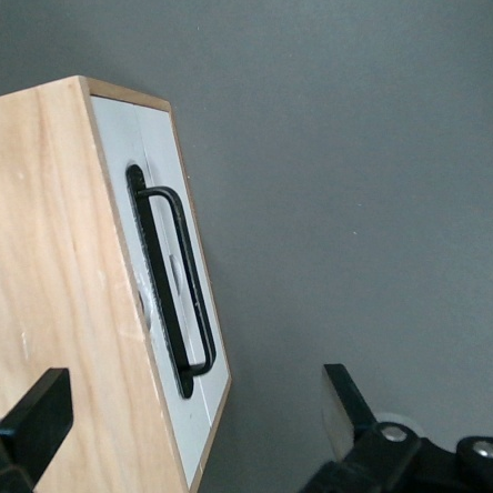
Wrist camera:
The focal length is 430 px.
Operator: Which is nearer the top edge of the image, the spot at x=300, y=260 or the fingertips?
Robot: The spot at x=300, y=260
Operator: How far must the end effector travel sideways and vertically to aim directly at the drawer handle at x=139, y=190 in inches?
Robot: Left by 2.3 inches, up by 3.1 inches
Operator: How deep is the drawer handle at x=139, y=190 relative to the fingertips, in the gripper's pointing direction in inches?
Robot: 7.4 inches
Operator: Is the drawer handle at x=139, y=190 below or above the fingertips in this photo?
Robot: Above
